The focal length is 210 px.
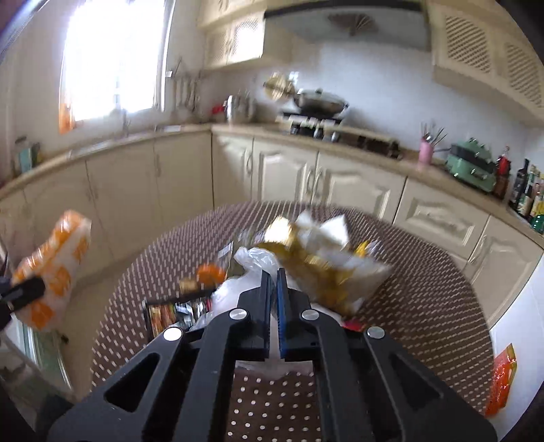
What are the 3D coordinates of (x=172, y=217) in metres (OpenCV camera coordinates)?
(-0.687, -0.023, 1.339)

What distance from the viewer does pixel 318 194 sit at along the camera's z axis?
979mm

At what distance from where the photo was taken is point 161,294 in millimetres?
221

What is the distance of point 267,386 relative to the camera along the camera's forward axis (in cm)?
14.1

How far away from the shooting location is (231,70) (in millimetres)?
1583

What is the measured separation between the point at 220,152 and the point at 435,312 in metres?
1.403

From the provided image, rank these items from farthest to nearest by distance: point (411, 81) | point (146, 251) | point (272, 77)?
point (272, 77) > point (411, 81) > point (146, 251)

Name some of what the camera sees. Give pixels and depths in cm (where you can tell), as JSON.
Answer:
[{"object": "orange wrapper", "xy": [502, 377]}, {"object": "thin white plastic bag", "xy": [251, 261], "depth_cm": 14.5}, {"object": "yellow snack wrapper", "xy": [306, 265], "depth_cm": 17.5}, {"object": "dark packet", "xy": [169, 312], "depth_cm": 18.8}]

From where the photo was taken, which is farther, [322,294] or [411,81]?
[411,81]

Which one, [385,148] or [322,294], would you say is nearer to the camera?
[322,294]

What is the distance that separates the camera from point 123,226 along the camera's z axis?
41.62 inches

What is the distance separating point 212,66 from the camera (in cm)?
144.2

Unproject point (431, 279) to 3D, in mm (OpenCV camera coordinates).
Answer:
(259, 95, 258)

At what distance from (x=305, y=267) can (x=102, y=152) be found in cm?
118.6

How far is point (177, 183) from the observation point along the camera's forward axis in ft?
4.182

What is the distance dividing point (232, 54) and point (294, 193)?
128.5 cm

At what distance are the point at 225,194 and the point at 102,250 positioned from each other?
0.937 meters

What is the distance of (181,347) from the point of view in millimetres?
60
